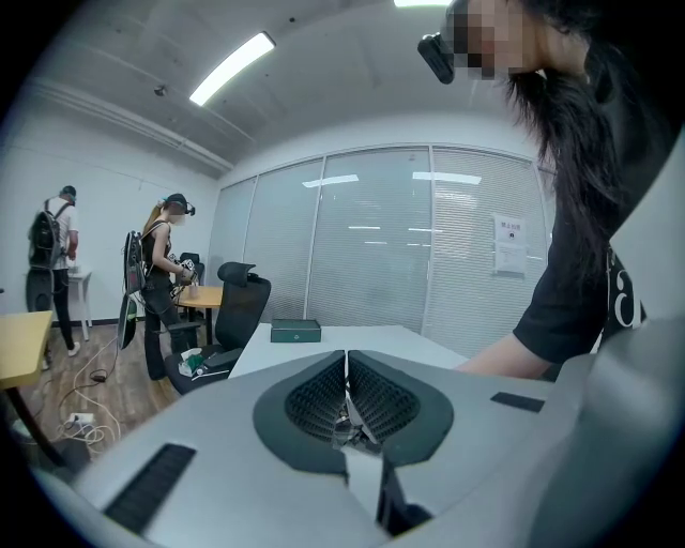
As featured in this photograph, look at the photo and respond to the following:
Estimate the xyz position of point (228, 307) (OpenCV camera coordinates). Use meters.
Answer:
(-0.809, 0.248, 0.989)

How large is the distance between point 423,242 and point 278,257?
1413 millimetres

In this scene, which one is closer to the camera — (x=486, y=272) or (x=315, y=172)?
(x=486, y=272)

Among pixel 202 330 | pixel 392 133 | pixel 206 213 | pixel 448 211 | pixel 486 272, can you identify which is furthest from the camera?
pixel 206 213

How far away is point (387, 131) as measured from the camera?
4.272ft

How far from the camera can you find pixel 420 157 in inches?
47.22

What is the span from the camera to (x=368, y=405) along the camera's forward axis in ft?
0.267

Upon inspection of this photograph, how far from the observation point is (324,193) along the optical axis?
151.1cm

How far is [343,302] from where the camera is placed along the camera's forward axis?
1.399 meters

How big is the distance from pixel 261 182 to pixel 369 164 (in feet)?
4.733

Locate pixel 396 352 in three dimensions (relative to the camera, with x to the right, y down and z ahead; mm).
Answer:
(247, 371, 684)

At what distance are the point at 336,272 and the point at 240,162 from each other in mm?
2527

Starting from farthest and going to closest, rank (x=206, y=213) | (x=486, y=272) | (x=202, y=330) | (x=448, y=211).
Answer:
(x=206, y=213) → (x=202, y=330) → (x=448, y=211) → (x=486, y=272)

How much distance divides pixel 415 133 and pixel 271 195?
173.6 centimetres

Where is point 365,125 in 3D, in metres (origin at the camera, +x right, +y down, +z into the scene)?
(0.241, -1.593, 1.385)

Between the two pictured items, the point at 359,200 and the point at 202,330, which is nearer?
the point at 359,200

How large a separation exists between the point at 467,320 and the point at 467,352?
0.868 ft

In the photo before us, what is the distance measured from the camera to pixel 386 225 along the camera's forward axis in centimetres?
129.3

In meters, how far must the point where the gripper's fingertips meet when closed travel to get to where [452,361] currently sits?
0.755

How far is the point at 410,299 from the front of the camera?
120.6 centimetres

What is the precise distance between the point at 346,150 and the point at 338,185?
1.383 feet

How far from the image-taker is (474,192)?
40.76 inches

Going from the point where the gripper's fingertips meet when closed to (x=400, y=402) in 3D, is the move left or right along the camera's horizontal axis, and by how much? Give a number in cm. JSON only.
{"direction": "right", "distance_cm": 2.0}

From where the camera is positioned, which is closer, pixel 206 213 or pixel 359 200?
pixel 359 200

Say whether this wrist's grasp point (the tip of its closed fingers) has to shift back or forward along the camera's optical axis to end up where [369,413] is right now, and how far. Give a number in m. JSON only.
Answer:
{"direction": "back", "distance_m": 0.030}

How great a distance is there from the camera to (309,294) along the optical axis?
1.516 m

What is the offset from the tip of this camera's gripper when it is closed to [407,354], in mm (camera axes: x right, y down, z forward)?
(282, 320, 550)
